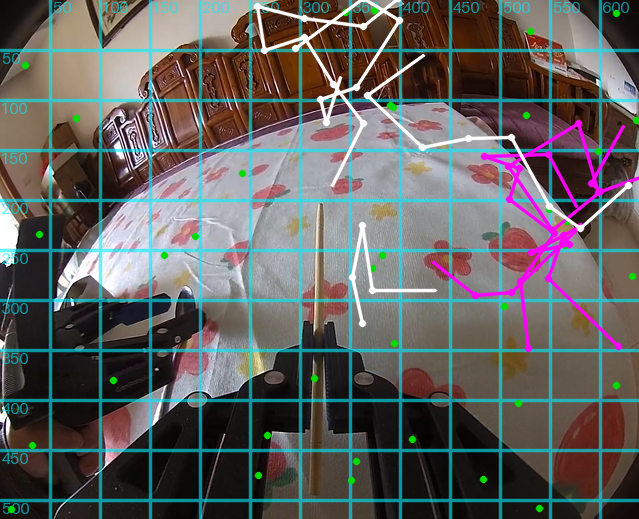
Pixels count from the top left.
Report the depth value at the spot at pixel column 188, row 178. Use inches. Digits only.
18.7
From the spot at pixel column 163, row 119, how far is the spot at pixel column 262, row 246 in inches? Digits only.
56.9
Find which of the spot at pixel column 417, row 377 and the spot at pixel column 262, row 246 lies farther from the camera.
spot at pixel column 262, row 246
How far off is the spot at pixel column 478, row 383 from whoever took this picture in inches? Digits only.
4.0
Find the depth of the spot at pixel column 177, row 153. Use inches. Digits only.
45.5
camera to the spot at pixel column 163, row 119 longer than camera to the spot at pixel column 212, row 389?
yes
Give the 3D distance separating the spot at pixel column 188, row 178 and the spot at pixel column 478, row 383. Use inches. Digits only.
23.5
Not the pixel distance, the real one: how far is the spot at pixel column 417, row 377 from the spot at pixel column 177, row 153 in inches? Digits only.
61.1
